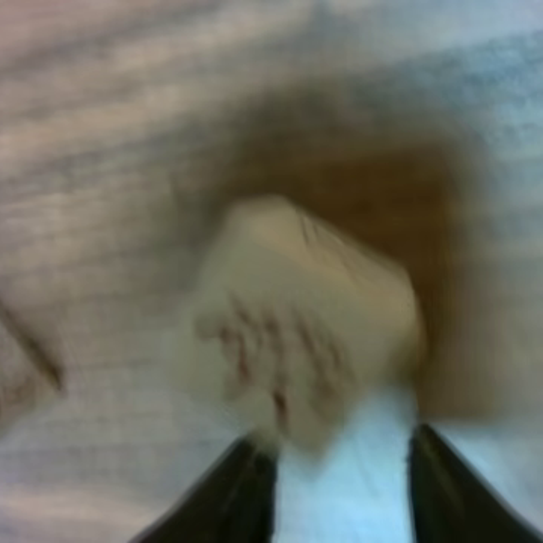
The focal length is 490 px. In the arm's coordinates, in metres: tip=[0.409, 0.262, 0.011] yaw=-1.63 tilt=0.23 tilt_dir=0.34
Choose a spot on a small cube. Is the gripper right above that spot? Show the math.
Small cube: at (299, 331)
Spot straight below the gripper: (343, 420)
Offset right in the image ≈ -0.004 m
Offset up in the image ≈ 0.031 m
Image right, in the arm's axes = (cos(yaw), sin(yaw)) = (cos(-1.63), sin(-1.63)) = (-0.059, -0.998)
Image up, in the arm's axes = (-sin(yaw), cos(yaw)) = (0.998, -0.059)
Move = offset right × image right + offset up × image up = -0.004 × (-0.059, -0.998) + 0.031 × (0.998, -0.059) = (0.031, 0.002) m
New position = tip + move = (0.409, 0.262) + (0.031, 0.002) = (0.440, 0.264) m
Distance to move = √(0.031² + 0.002²) = 0.031 m
Lined up (within 0.02 m)? 0.031 ≥ 0.02, so no
